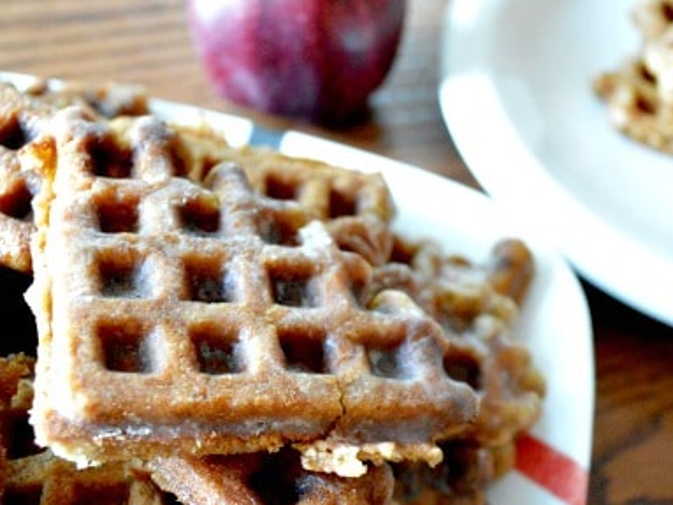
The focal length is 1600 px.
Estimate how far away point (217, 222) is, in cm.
39.4
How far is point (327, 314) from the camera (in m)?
0.374
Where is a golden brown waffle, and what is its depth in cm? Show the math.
Location: (217, 319)
Edge pixels: (44, 234), (459, 431)
Span in pixels = √((459 − 44)² + (431 − 234)²) = 459 px
Real span ≈ 10.5 cm
Depth = focal length × real span / span in pixels = 1600 × 10.5 / 459 = 36.6 cm
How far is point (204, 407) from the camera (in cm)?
34.3
